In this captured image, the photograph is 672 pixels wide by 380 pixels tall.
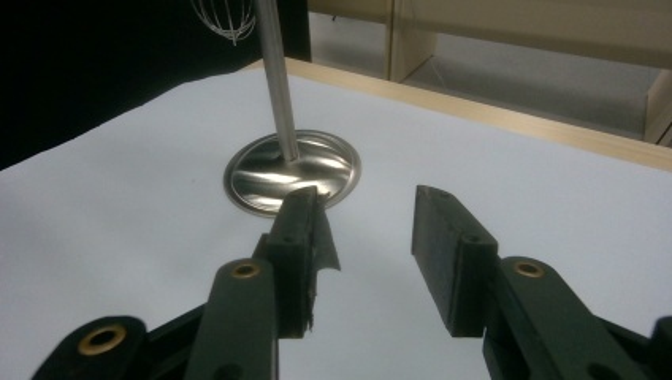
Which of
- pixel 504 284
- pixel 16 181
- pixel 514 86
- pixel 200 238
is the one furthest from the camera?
pixel 514 86

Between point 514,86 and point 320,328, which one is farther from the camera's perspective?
point 514,86

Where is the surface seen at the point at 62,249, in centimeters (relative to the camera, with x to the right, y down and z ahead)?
(-24.2, 5.2, 30.3)

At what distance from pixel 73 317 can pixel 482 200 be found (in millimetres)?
356

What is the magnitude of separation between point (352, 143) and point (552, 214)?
0.214m

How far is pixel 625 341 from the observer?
63 mm

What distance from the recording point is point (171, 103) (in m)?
0.487

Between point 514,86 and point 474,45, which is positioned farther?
point 474,45

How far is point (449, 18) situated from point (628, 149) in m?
1.259

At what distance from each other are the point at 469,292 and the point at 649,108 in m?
1.969

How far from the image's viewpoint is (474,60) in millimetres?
1977

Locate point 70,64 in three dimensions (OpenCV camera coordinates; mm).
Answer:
(-341, -165, 441)

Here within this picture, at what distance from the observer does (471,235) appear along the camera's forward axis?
0.075 m

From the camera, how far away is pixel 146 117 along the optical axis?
0.462m

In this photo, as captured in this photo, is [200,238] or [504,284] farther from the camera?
[200,238]

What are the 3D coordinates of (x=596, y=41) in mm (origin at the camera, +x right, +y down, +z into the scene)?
(931, -531, 1212)

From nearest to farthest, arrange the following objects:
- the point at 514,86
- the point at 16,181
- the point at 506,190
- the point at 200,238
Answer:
the point at 200,238 → the point at 506,190 → the point at 16,181 → the point at 514,86

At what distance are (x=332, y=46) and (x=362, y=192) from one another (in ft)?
6.429

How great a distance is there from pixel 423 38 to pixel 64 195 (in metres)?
1.908

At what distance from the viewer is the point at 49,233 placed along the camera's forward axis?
0.317m

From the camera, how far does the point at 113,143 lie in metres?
0.421

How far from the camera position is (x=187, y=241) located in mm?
305

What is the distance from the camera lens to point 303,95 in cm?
49.1
